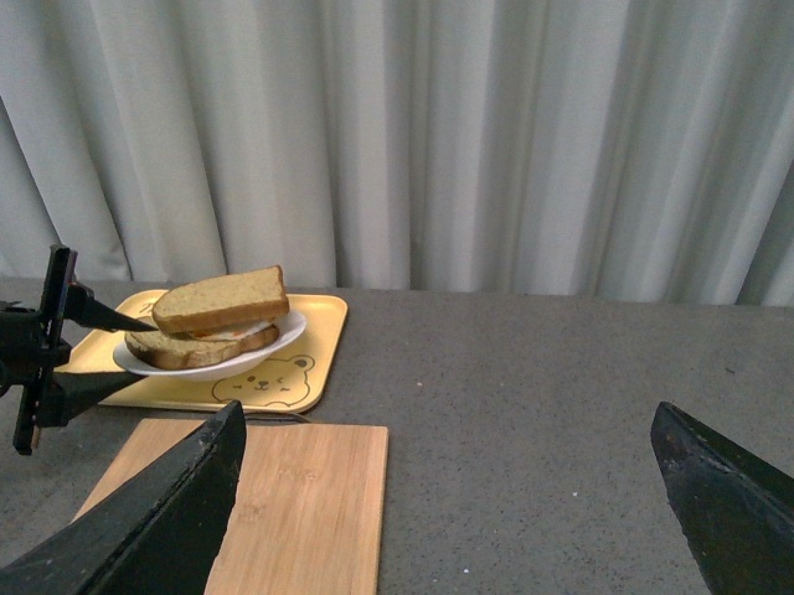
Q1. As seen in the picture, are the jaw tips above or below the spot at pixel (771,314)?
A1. below

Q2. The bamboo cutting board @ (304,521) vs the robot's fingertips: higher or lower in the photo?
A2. lower

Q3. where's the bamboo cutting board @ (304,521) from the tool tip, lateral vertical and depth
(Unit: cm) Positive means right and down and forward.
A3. [-7.9, +26.2, +16.6]

